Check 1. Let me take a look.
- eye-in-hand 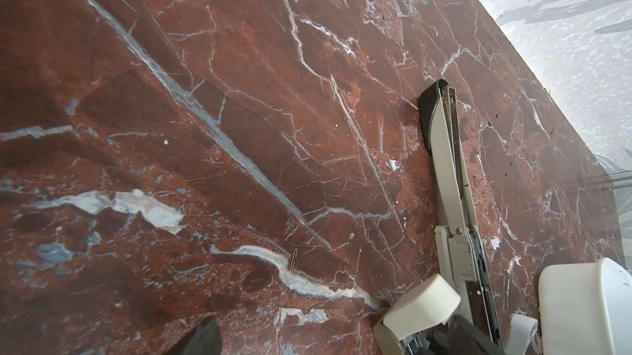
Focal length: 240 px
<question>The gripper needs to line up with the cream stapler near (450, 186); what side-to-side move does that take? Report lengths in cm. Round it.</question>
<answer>right: 11 cm</answer>
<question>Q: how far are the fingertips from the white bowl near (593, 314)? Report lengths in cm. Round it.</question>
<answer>33 cm</answer>
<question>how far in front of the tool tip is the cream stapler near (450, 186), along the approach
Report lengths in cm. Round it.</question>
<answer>14 cm</answer>
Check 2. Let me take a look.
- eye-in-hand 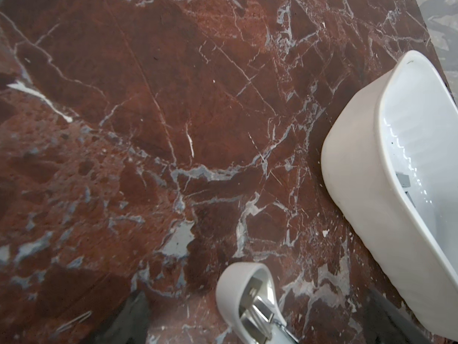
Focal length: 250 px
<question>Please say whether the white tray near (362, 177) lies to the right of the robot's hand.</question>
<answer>yes</answer>
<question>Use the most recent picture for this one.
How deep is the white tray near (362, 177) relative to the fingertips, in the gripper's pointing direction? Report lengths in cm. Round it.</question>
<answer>9 cm</answer>
